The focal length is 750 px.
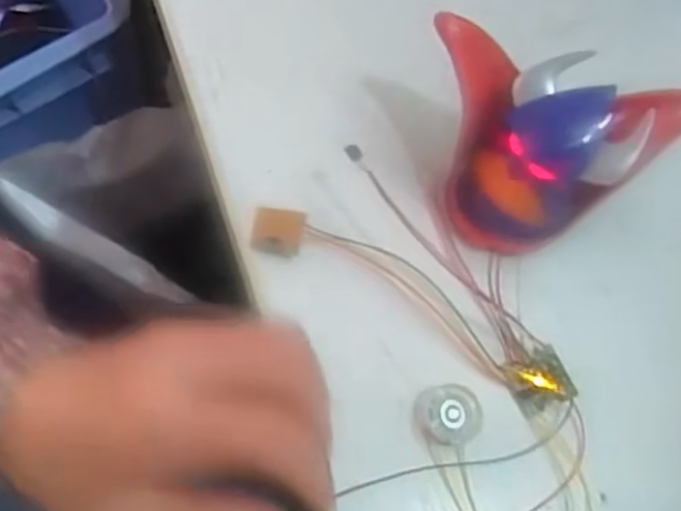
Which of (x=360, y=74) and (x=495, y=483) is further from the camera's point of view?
(x=360, y=74)

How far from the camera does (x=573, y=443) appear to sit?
0.342m

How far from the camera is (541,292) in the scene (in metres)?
0.367

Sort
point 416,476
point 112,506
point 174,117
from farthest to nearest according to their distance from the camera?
point 174,117 → point 416,476 → point 112,506

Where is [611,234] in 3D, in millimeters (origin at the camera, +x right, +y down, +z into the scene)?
(132, -11, 379)

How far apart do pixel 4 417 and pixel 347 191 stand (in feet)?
0.628

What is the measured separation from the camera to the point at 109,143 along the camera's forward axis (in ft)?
1.732

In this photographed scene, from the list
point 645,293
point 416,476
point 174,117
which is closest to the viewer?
point 416,476

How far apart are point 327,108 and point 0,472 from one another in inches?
9.26

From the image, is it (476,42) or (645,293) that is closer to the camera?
(476,42)

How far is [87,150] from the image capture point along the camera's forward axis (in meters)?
0.526

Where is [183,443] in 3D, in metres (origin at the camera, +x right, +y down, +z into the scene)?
(-0.049, 0.059, 0.232)

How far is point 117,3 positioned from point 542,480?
0.391m

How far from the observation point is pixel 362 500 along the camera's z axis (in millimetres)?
322

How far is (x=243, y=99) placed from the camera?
1.280ft

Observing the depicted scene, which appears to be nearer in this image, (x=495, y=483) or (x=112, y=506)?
(x=112, y=506)

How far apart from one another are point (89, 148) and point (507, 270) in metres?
0.315

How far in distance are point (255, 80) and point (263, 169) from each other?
5.5 cm

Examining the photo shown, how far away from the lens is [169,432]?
0.232 metres

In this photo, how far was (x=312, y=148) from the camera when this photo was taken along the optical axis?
0.383 meters

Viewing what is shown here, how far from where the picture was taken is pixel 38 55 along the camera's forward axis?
1.539 feet

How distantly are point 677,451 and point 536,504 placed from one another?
7.2cm

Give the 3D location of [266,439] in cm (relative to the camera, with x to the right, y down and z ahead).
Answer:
(-2.3, 5.7, 23.4)
